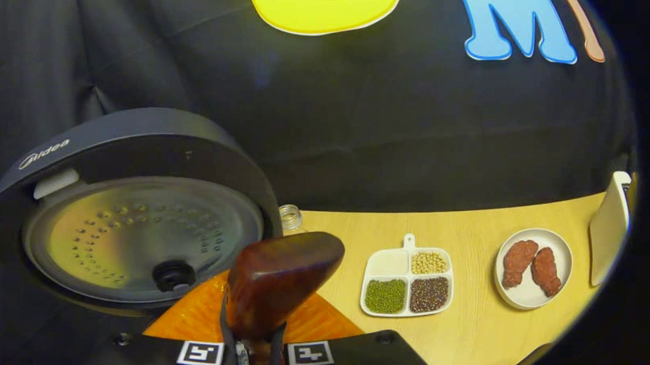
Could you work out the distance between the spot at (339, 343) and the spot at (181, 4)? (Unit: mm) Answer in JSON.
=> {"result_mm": 695}
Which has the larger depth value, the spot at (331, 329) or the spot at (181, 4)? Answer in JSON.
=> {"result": "spot at (181, 4)"}
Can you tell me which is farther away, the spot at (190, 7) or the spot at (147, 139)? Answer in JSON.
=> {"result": "spot at (190, 7)"}
